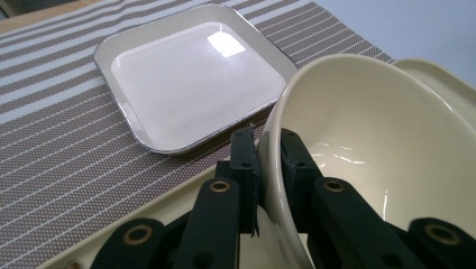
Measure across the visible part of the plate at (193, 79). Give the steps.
True size ≈ 15.3 cm
Opposite edges: (121, 109), (262, 33)
Size in the image = √((262 - 121)² + (109 - 33)²) = 160 px
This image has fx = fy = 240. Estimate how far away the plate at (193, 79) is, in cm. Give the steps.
Distance = focal length × true size / size in the image = 240 × 15.3 / 160 = 22.9 cm
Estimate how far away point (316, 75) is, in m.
0.11
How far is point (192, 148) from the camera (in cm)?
17.9
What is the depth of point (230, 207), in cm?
6.1
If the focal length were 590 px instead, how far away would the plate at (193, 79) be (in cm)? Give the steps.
Distance = focal length × true size / size in the image = 590 × 15.3 / 160 = 56.4 cm
